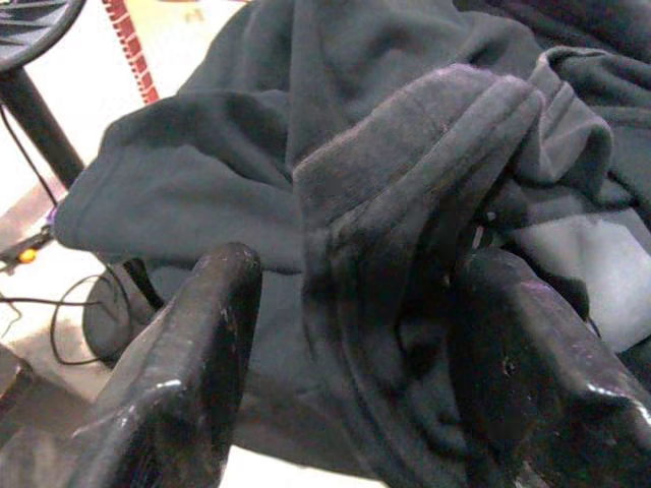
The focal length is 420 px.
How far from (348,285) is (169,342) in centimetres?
4.5

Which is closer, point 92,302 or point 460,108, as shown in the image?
point 460,108

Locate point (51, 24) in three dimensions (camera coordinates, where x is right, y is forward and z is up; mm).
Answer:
(-218, 323, 170)

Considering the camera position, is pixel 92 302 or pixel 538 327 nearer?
pixel 538 327

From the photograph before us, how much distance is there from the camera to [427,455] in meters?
0.10

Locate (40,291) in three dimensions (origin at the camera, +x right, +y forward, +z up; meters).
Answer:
(-0.584, 0.827, -0.099)

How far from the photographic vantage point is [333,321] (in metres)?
0.10

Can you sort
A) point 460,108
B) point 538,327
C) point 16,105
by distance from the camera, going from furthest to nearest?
point 16,105 → point 460,108 → point 538,327

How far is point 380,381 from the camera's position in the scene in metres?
0.10

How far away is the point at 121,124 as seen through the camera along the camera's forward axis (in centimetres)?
17.4

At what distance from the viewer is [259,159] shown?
16.4 centimetres

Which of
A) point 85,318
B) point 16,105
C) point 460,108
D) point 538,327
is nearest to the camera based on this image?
point 538,327

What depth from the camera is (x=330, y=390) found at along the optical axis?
9.9cm

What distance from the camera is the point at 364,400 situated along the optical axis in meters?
0.10

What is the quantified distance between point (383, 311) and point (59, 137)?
0.57 metres

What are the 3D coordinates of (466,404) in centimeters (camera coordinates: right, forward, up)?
(3.0, 9.2, -3.6)

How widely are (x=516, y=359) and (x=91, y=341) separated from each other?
86.8cm

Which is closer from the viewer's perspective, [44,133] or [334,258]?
[334,258]

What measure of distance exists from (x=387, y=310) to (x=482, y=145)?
0.04 m

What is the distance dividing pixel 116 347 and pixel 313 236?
2.615 ft

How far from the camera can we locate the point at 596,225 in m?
0.11

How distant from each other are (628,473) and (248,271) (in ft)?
0.23

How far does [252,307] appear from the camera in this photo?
8.9 centimetres
